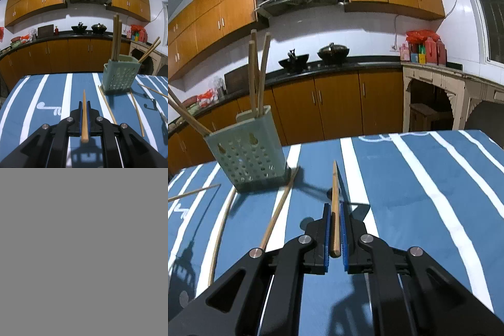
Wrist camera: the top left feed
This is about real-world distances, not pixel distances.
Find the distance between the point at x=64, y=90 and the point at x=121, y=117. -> 23.5 centimetres
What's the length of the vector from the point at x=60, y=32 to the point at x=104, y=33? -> 101.2 centimetres
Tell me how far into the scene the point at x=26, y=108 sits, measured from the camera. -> 22.5 centimetres
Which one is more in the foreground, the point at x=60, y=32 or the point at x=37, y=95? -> the point at x=37, y=95
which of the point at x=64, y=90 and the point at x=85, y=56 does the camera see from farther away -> the point at x=85, y=56
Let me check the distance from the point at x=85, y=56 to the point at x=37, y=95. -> 122.7 centimetres
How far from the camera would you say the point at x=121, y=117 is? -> 21.8 centimetres
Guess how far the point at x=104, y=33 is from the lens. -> 155.1 centimetres
